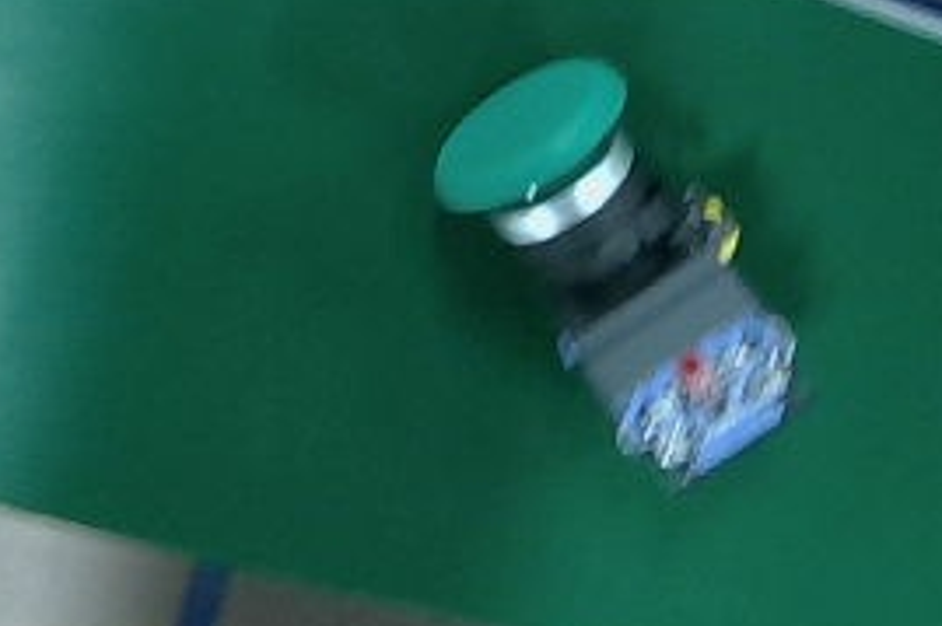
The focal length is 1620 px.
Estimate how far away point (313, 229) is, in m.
0.308
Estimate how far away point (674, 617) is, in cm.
33.9
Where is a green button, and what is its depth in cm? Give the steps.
Pixel: (523, 145)
Endpoints: (438, 198), (622, 76)
Span in pixels = √((622 − 438)² + (198 − 76)²) = 221 px
Real span ≈ 4.2 cm
Distance = focal length × real span ÷ span in pixels = 1620 × 4.2 ÷ 221 = 30.8 cm
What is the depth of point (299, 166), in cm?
30.5
